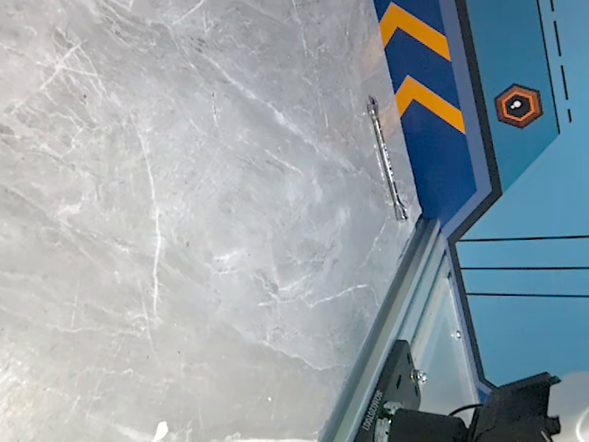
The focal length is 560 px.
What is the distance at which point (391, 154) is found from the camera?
0.621 metres

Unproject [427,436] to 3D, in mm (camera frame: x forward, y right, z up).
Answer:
(487, 96, -155)

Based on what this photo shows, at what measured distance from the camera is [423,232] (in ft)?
2.361

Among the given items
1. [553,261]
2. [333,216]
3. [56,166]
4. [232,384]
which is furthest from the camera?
[553,261]

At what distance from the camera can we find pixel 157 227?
28.1 cm

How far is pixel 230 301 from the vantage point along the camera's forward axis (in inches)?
13.23

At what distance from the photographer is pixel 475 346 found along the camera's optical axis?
83.1 cm

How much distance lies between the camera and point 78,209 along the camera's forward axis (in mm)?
235

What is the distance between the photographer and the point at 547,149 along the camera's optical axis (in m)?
0.683

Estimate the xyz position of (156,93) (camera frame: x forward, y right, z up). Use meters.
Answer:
(0.284, -0.074, 0.063)

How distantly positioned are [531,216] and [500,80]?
0.516 feet

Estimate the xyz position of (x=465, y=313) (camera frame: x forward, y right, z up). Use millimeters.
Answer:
(812, 213, -109)

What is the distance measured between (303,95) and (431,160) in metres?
0.330

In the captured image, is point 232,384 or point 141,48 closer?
point 141,48

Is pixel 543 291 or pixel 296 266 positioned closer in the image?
pixel 296 266

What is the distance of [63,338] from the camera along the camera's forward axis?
22.5cm

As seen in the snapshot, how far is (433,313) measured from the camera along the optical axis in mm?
698

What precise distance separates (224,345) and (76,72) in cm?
16.9

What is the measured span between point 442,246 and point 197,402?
1.684ft

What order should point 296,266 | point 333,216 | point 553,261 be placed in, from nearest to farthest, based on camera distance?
point 296,266 → point 333,216 → point 553,261

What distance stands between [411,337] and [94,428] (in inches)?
16.98

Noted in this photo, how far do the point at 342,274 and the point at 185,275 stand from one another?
20.8cm

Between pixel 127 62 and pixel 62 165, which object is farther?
pixel 127 62
